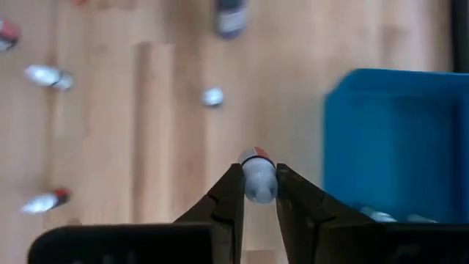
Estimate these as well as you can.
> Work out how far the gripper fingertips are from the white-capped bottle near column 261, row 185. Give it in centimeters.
1.5 centimeters.
